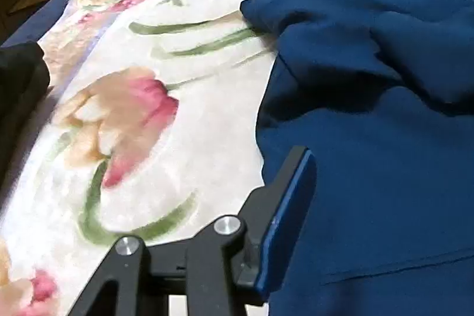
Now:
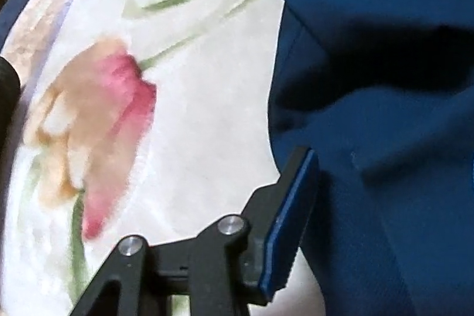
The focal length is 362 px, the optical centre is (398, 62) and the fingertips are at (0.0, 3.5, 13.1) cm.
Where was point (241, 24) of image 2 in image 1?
[243, 72]
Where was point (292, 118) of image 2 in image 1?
[271, 122]
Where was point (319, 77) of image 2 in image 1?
[294, 99]
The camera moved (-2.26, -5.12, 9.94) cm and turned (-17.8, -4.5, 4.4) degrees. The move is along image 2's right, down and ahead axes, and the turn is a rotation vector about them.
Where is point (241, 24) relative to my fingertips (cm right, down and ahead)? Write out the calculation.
Match in image 1: (243, 72)
Lens distortion: too large to triangulate
Estimated depth: about 19.4 cm
Right of the camera: about -9.1 cm
Down from the camera: about -2.1 cm
Offset = (right, down, depth) - fingertips = (-9.1, -2.1, 19.4) - (0.0, 3.5, 13.1) = (-9.1, -5.6, 6.3) cm
Between the fingers? no
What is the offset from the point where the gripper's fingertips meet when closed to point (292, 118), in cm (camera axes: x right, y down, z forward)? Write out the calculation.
Match in image 1: (271, 122)
Lens distortion: small
Without the rotation = (271, 122) rotated by (17.8, 4.5, -4.4) degrees = (304, 17)
Disparity in y = 17 - 118 = -101 px
Pixels from centre = 17 - 62 = -45 px
Depth = (focal length * move down - pixels from centre * move ahead) / disparity = (362 * (-5.12) - (-45) * 9.94) / (-101) = (-1853.44 - (-447.3)) / (-101) = -1406.14 / (-101) = 13.9 cm
Right of the camera = (x - centre x) * depth / focal length = (292 - 398) * 13.9 / 362 = -4.1 cm
Down from the camera = (y - centre y) * depth / focal length = (118 - 62) * 13.9 / 362 = 2.2 cm
Offset = (right, down, depth) - fingertips = (-4.1, 2.2, 13.9) - (0.0, 3.5, 13.1) = (-4.1, -1.3, 0.8) cm
Between the fingers? maybe
